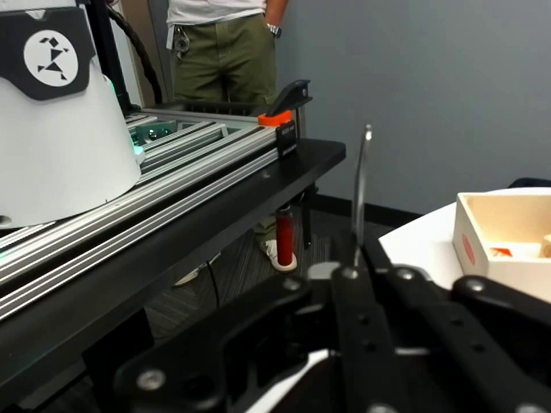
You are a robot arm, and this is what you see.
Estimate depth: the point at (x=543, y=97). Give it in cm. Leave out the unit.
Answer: 141.9
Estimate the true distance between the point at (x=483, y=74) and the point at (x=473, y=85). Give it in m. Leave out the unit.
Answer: 0.050
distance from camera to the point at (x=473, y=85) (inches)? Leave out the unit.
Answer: 60.6
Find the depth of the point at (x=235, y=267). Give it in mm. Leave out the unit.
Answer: 1827
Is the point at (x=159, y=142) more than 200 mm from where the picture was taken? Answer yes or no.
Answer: Yes.
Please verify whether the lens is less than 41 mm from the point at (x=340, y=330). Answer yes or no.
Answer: No.
